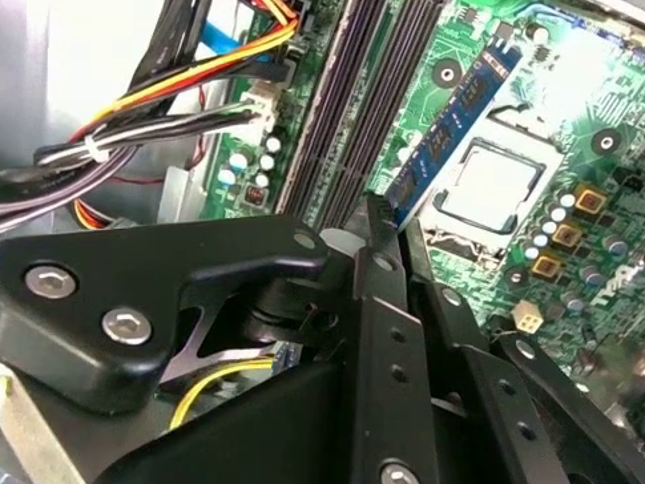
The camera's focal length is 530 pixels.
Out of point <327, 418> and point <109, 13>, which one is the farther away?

point <109, 13>

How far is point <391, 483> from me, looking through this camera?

roughly 6.5 centimeters

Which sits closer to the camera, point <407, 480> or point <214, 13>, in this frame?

point <407, 480>

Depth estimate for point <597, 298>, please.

roughly 26.0 centimeters

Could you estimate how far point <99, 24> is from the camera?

roughly 23.9 centimeters

